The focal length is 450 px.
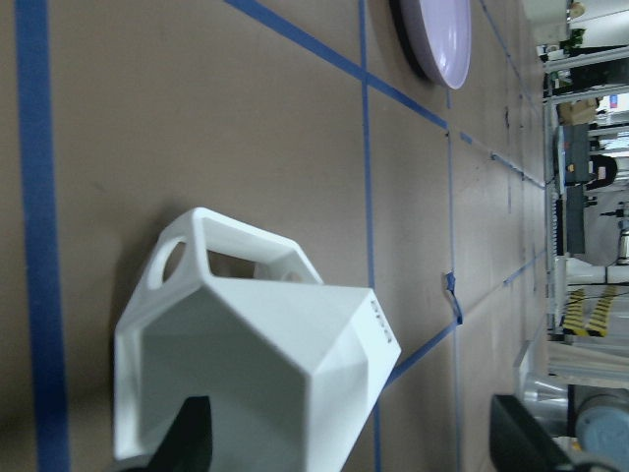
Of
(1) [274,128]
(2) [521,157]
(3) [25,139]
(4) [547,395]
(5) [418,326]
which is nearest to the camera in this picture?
(3) [25,139]

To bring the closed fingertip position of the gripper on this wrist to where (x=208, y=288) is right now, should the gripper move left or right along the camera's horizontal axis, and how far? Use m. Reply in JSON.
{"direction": "left", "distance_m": 0.044}

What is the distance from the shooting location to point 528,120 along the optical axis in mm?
1301

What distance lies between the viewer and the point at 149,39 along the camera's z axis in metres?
0.172

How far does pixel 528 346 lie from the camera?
44.23 inches

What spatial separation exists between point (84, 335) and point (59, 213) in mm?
40

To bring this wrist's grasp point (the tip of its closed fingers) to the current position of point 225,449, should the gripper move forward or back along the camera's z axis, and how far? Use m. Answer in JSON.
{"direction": "back", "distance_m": 0.024}

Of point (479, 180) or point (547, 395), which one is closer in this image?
point (479, 180)

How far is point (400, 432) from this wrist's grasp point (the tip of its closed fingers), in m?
0.261

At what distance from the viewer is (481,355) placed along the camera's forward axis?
0.686 metres

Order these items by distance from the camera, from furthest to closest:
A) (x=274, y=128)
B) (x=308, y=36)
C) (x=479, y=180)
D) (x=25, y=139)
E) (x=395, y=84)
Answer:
(x=479, y=180) → (x=395, y=84) → (x=308, y=36) → (x=274, y=128) → (x=25, y=139)

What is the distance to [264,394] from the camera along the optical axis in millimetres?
129

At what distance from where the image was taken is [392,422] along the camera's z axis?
37.4cm

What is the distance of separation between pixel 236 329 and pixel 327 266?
15.8 centimetres

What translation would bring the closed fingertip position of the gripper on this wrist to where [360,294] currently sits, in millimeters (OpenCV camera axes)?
(7, -32, 41)

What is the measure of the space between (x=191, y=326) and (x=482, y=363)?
2.112 feet

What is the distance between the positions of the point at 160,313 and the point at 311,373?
0.180ft

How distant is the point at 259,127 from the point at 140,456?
0.504 ft

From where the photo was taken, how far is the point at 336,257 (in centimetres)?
29.7

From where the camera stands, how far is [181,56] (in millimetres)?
186

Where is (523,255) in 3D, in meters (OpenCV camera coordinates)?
(0.520, 0.051, 1.156)

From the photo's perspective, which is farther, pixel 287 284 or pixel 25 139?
pixel 287 284

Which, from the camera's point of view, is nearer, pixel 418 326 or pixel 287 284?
pixel 287 284

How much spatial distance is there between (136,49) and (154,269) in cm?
8.1

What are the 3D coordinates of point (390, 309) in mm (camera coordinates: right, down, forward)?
(59, 61, 376)

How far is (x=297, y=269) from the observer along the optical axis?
8.52 inches

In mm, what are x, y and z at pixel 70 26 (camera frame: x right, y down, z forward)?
(-80, -67, 146)
